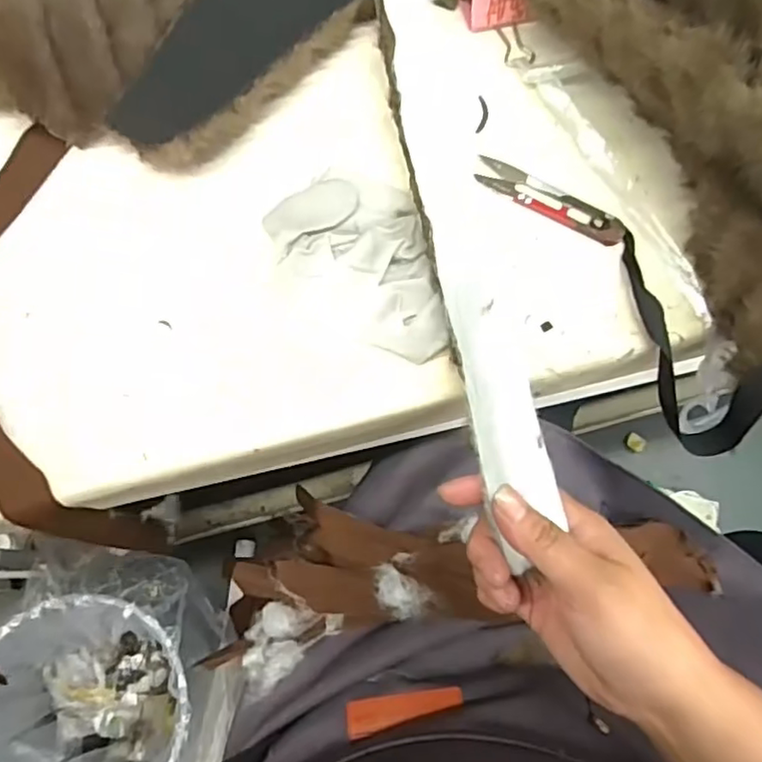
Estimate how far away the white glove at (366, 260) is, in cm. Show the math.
Opposite edges: (336, 177), (396, 355)
Real size ≈ 11.0 cm
Size in pixels = sqrt((396 - 336)^2 + (355 - 177)^2) = 188 px
Focal length ≈ 620 px
Distance = focal length * real size / size in pixels = 620 * 11.0 / 188 = 36.3 cm
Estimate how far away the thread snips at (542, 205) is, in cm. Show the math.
Opposite edges: (480, 159), (625, 234)
Real size ≈ 10.1 cm
Size in pixels = sqrt((625 - 480)^2 + (234 - 159)^2) = 163 px
Distance = focal length * real size / size in pixels = 620 * 10.1 / 163 = 38.4 cm
